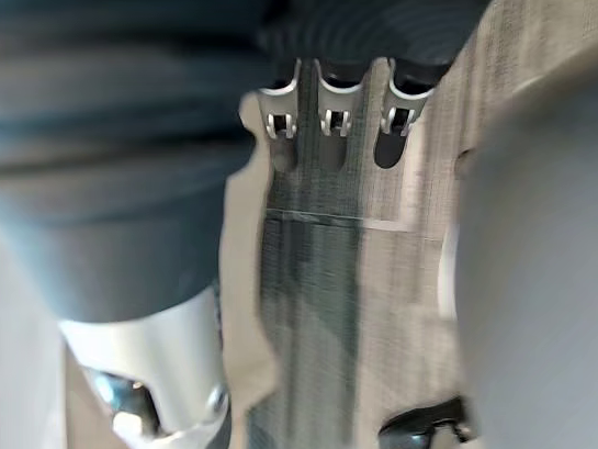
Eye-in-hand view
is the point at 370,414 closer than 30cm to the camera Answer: no
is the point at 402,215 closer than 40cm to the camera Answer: no
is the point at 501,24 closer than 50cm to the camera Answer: no
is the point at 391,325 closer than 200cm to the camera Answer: yes
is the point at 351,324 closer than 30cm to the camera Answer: no
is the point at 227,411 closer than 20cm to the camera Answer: yes
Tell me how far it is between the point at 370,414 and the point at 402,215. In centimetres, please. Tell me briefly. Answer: The Euclidean distance from the point at 370,414 to the point at 402,215 measures 45.0cm.
